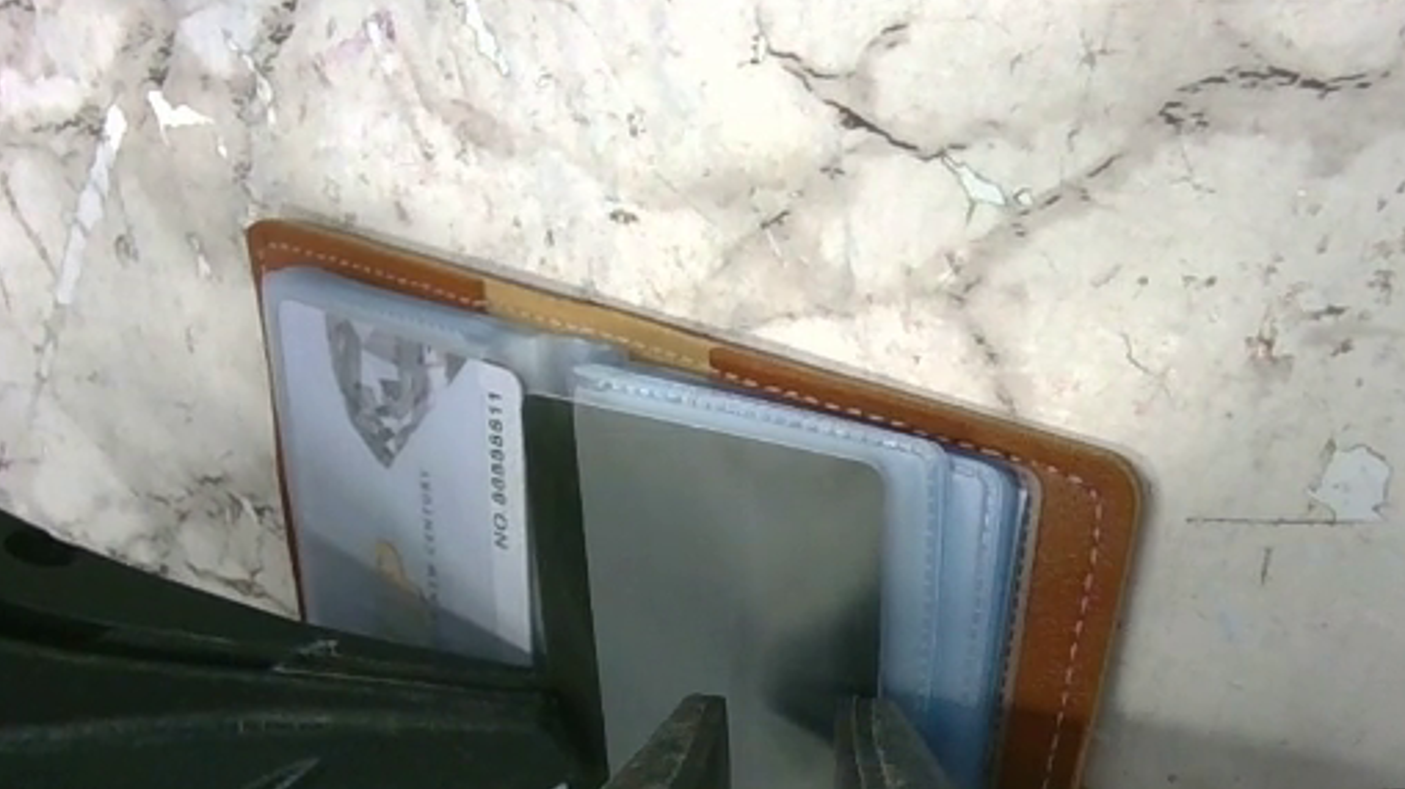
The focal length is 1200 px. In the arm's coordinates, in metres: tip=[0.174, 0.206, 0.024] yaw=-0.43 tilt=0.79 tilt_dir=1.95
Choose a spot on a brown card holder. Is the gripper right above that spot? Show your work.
Brown card holder: at (1088, 484)
Where the gripper would land: (821, 699)
Offset right in the picture ≈ 0.032 m
Offset up in the picture ≈ 0.033 m
Picture right, in the arm's axes = (cos(yaw), sin(yaw)) = (cos(-0.43), sin(-0.43)) = (0.909, -0.417)
Picture up, in the arm's axes = (-sin(yaw), cos(yaw)) = (0.417, 0.909)
Move = offset right × picture right + offset up × picture up = 0.032 × (0.909, -0.417) + 0.033 × (0.417, 0.909) = (0.043, 0.017) m
Goal = tip + move = (0.174, 0.206) + (0.043, 0.017) = (0.217, 0.223) m
Length of the move = √(0.043² + 0.017²) = 0.046 m
Lined up (within 0.02 m)? 0.046 ≥ 0.02, so no
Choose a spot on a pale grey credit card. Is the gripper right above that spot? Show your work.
Pale grey credit card: at (732, 525)
Where the gripper would land: (821, 699)
Offset right in the picture ≈ -0.013 m
Offset up in the picture ≈ 0.021 m
Picture right, in the arm's axes = (cos(yaw), sin(yaw)) = (cos(-0.43), sin(-0.43)) = (0.909, -0.417)
Picture up, in the arm's axes = (-sin(yaw), cos(yaw)) = (0.417, 0.909)
Move = offset right × picture right + offset up × picture up = -0.013 × (0.909, -0.417) + 0.021 × (0.417, 0.909) = (-0.003, 0.025) m
Goal = tip + move = (0.174, 0.206) + (-0.003, 0.025) = (0.171, 0.231) m
Length of the move = √((-0.003)² + 0.025²) = 0.025 m
Lined up (within 0.02 m)? 0.025 ≥ 0.02, so no
